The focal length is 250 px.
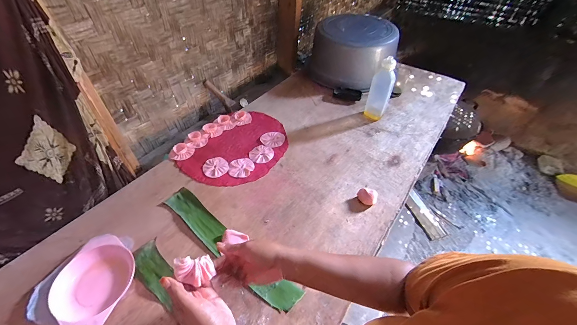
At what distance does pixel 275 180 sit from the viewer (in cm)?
74.0

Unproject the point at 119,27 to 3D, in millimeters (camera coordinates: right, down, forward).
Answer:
(-456, -364, 683)

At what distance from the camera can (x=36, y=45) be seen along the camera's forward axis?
1.523 feet

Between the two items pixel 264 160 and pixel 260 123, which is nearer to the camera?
pixel 264 160

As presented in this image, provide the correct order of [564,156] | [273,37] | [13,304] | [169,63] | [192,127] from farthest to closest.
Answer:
[564,156] > [273,37] > [192,127] > [169,63] > [13,304]

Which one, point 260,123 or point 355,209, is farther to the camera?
point 260,123

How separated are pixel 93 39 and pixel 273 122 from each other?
1.804 ft

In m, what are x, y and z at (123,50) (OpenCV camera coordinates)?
(-0.468, -0.316, 0.719)

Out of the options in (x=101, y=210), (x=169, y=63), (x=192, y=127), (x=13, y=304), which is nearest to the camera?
(x=13, y=304)

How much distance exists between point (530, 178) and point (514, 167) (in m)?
0.123

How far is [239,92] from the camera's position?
1.175 metres

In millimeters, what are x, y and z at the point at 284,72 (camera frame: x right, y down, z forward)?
(-22, -442, 1251)

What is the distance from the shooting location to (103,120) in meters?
0.672

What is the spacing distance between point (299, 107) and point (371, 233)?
54.5 cm

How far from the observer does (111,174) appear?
2.214 ft

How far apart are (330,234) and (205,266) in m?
0.317

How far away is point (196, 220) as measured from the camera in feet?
2.097

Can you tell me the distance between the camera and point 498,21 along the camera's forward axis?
1560mm

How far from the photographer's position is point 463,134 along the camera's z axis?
1682mm

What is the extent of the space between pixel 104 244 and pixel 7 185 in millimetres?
217

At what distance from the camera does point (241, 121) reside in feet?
2.994

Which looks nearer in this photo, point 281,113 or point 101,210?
point 101,210

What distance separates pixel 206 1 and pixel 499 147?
7.086 feet
